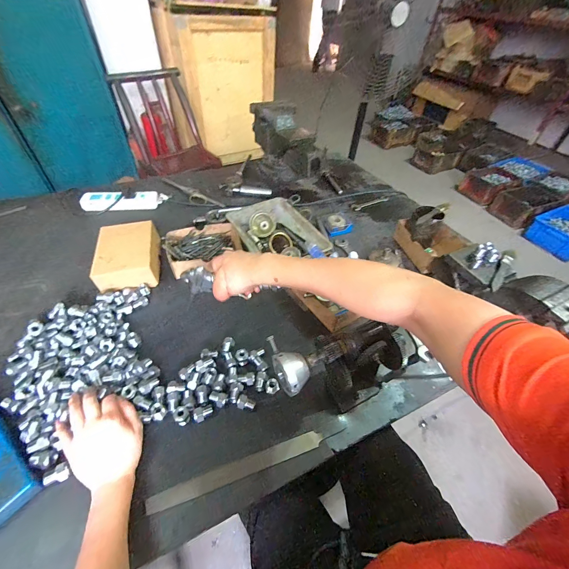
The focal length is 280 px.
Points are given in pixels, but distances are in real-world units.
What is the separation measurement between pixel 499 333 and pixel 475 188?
101.64 inches

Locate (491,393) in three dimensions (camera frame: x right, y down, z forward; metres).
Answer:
(0.164, 0.086, 0.224)

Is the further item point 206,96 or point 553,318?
point 206,96

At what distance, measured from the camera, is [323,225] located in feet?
2.69

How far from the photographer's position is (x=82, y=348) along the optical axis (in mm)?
511

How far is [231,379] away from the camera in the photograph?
0.49 m

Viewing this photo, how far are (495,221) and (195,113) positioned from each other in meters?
2.32

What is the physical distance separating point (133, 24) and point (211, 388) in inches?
88.78

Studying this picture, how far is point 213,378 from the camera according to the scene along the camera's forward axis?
19.19 inches

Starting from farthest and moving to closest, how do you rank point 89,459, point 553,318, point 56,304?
1. point 56,304
2. point 553,318
3. point 89,459

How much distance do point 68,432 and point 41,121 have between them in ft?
7.02

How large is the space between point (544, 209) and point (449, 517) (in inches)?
89.01

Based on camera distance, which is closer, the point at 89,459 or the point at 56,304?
the point at 89,459

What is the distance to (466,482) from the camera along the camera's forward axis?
94.1 centimetres

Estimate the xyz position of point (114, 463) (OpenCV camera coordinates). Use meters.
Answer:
(-0.223, 0.235, 0.369)

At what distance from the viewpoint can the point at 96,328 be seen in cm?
53.8

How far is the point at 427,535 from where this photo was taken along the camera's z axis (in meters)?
0.47

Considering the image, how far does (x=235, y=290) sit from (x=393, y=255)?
0.49m

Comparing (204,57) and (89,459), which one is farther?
(204,57)

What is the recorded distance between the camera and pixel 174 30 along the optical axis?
5.201 feet

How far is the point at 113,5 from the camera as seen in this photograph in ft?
5.25

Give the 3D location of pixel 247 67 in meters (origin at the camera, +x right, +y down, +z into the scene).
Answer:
(-0.238, -1.404, 1.840)

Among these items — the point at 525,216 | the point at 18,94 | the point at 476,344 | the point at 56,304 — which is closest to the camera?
the point at 476,344
